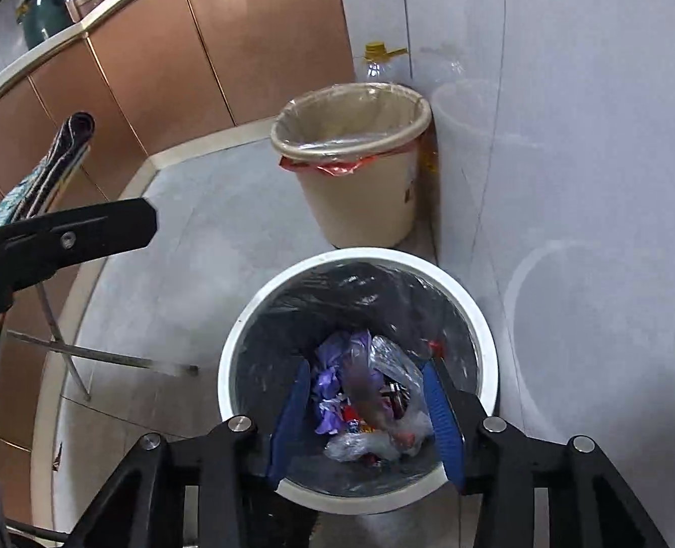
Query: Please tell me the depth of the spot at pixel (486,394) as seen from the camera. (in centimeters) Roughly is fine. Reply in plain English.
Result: From the lens, the spot at pixel (486,394) is about 21 centimeters away.
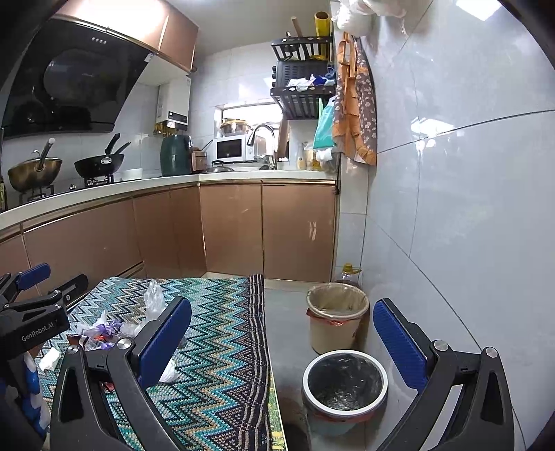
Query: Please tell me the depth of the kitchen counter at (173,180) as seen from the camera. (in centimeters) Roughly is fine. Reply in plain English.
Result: From the lens, the kitchen counter at (173,180) is about 107 centimeters away.
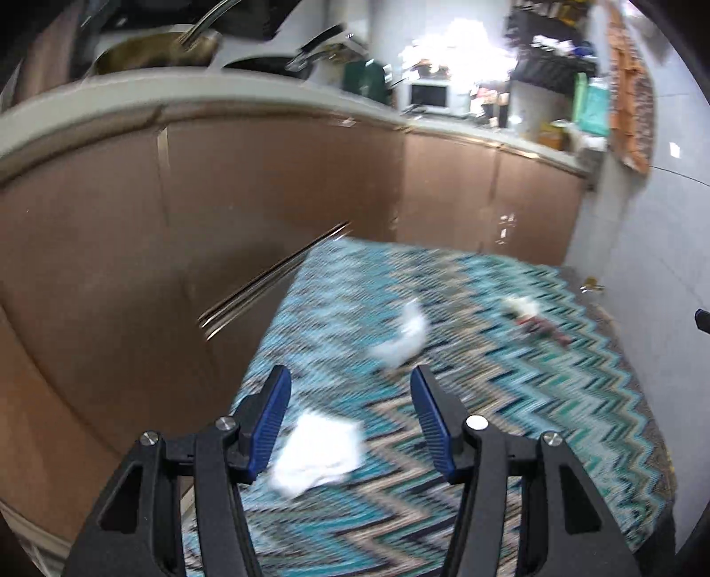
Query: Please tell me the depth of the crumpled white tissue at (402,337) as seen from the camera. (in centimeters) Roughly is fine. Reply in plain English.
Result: From the lens, the crumpled white tissue at (402,337) is about 29 centimeters away.
